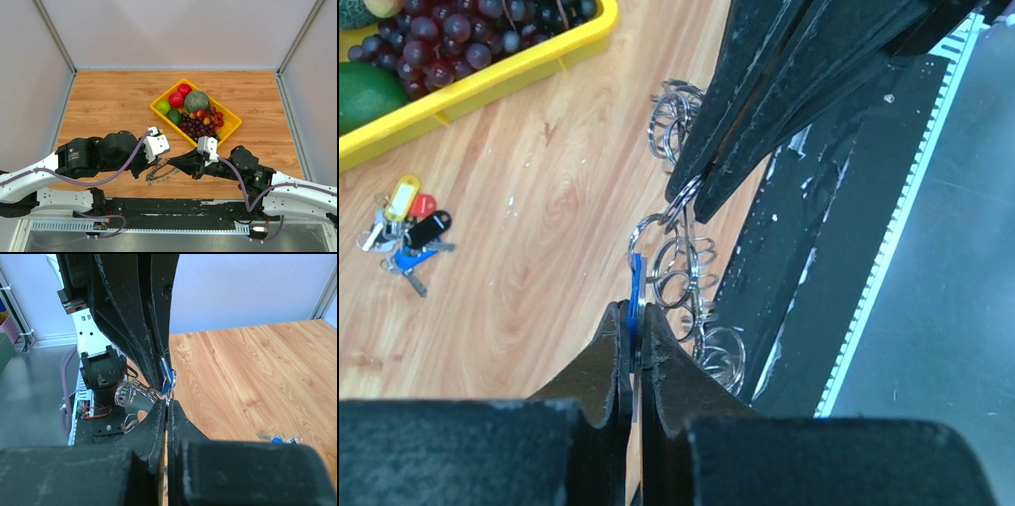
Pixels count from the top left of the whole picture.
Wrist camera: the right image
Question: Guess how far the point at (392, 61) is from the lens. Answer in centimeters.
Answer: About 40.0 cm

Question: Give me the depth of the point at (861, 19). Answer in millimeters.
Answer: About 99 mm

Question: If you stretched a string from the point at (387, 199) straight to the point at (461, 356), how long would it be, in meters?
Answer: About 0.168 m

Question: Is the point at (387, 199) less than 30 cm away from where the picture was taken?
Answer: No

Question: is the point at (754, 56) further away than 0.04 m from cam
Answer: Yes

